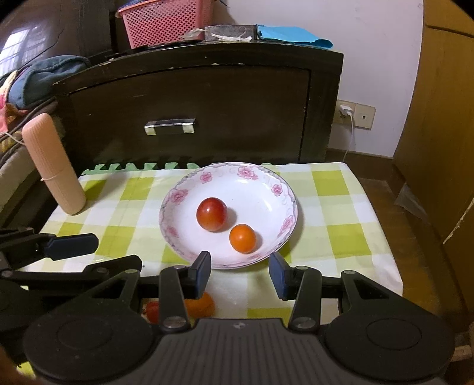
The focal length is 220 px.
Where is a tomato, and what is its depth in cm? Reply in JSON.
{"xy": [211, 214], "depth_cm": 27.3}
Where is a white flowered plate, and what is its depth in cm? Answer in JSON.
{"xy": [257, 197], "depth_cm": 33.2}
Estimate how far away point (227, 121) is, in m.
0.350
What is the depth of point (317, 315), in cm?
6.1
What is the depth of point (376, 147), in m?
0.754
